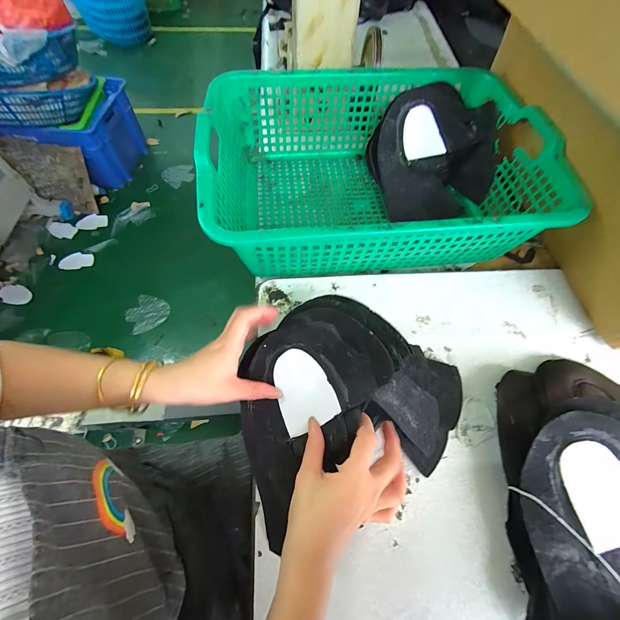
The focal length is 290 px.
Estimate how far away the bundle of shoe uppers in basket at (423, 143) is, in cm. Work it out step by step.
Edges: (432, 82), (432, 220)
Actual size ≈ 24.9 cm
Apparent size = 220 - 82 = 138 px
Depth = focal length · actual size / apparent size = 290 · 24.9 / 138 = 52.3 cm
